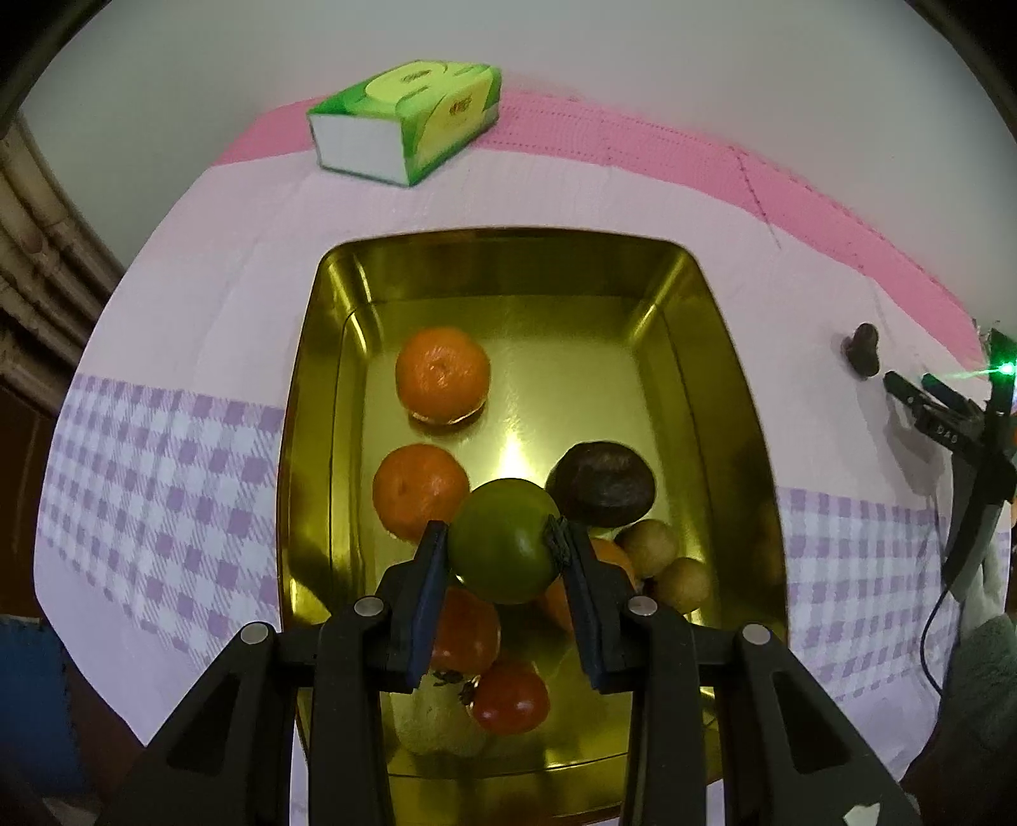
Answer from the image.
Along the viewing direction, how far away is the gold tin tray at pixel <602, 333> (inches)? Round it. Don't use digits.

Eight inches

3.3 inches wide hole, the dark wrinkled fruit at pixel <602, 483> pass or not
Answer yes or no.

Yes

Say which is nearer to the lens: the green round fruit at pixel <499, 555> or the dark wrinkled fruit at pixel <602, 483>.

The green round fruit

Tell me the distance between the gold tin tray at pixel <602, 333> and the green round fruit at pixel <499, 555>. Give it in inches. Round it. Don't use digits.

Five inches

